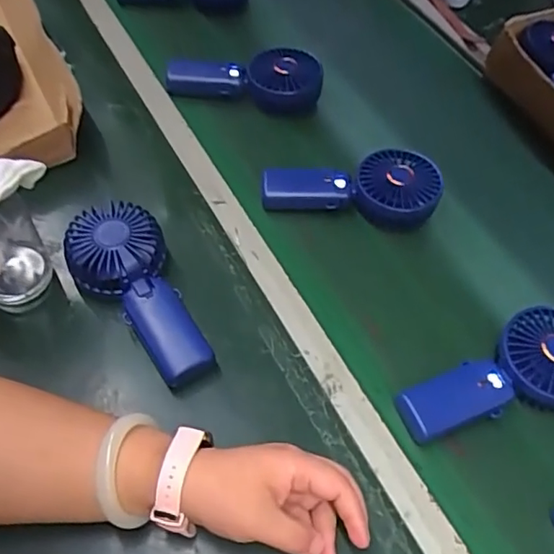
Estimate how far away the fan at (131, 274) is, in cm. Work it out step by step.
Edges: (95, 208), (173, 388)
True span ≈ 16.8 cm
Span in the image = √((173 − 95)² + (388 − 208)²) = 196 px
Focal length ≈ 580 px
Depth = focal length × true span ÷ span in the image = 580 × 16.8 ÷ 196 = 49.7 cm
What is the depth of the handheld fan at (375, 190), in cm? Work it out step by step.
Edges: (264, 170), (441, 197)
True span ≈ 18.4 cm
Span in the image = √((441 − 264)² + (197 − 170)²) = 179 px
Depth = focal length × true span ÷ span in the image = 580 × 18.4 ÷ 179 = 59.6 cm
